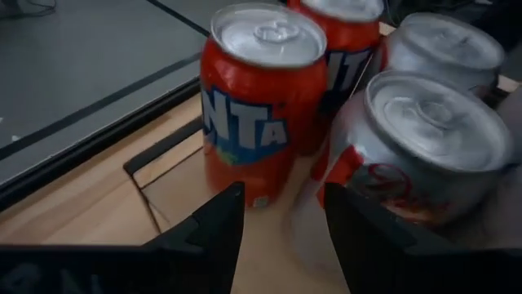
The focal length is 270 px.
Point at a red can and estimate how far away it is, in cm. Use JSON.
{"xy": [263, 64], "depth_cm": 10.5}
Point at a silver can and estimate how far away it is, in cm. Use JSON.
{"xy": [437, 47], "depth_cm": 13.5}
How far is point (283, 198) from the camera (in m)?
0.205
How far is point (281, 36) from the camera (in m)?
0.120
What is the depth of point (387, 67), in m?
0.144
